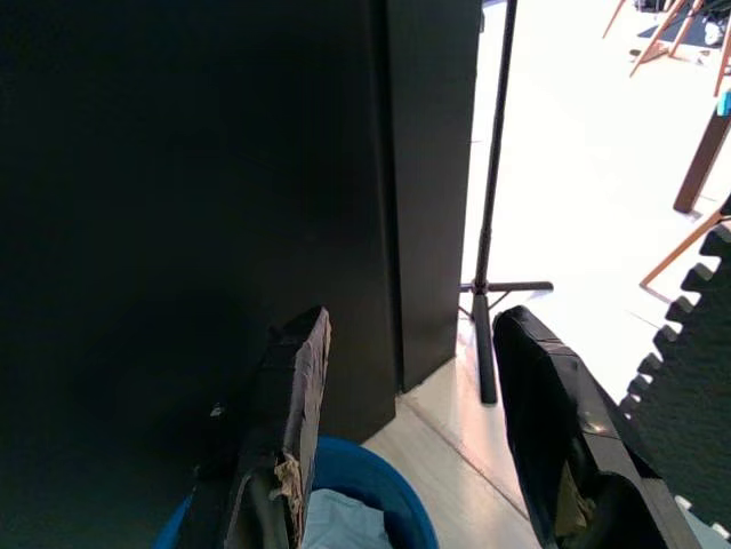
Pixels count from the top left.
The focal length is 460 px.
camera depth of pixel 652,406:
23.8 inches.
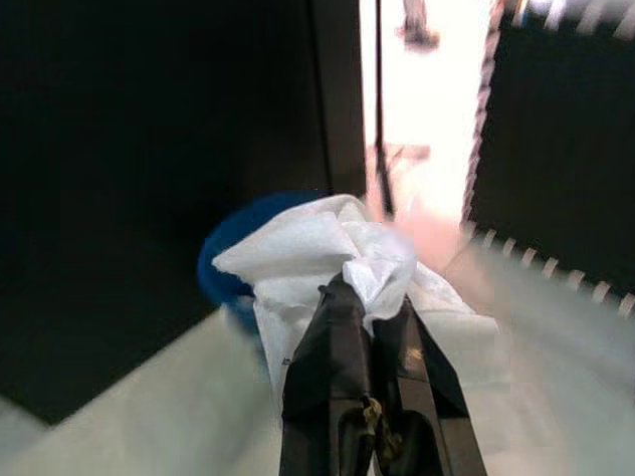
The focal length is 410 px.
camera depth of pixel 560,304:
34.7 inches.
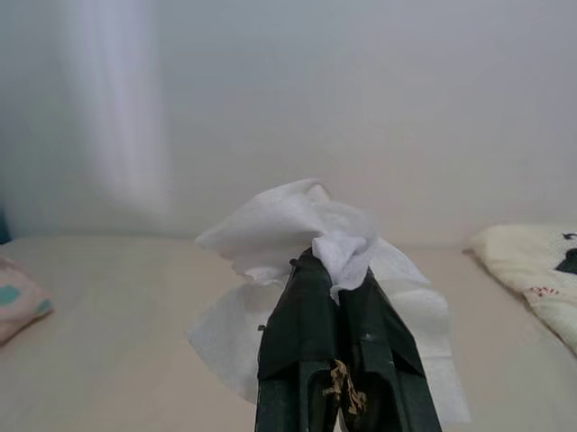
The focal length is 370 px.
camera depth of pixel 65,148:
36.2 inches.
